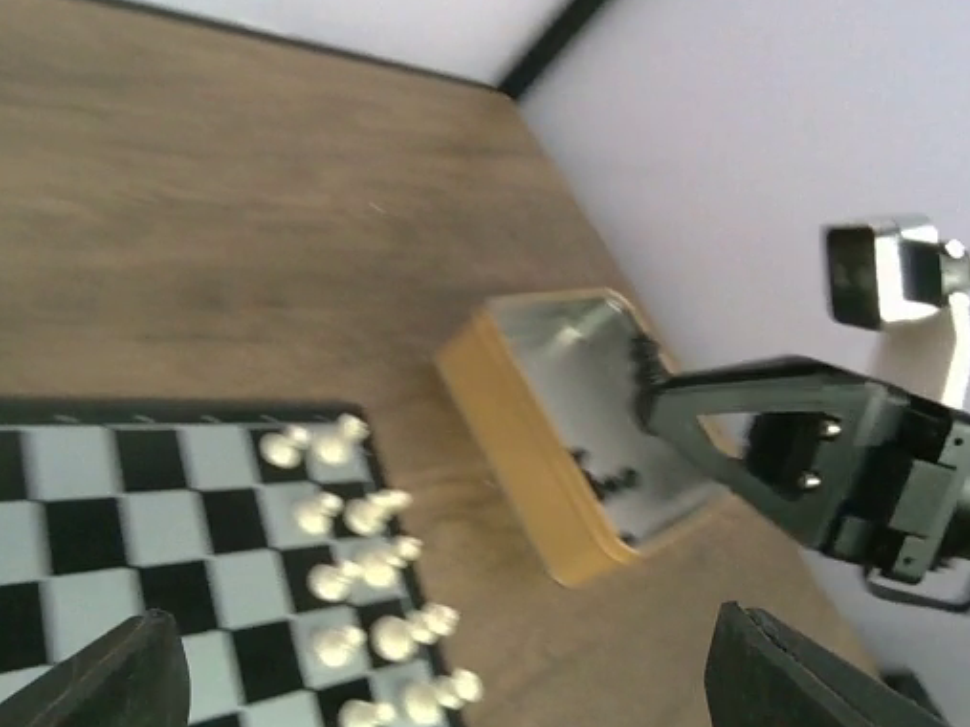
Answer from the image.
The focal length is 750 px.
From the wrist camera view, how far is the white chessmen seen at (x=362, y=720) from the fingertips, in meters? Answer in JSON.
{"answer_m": 0.247}
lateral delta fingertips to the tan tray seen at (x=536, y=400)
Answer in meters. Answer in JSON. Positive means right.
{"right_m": 0.055}
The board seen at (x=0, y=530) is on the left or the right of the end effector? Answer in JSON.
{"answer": "left"}
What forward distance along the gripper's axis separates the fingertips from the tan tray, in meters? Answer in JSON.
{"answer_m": 0.336}
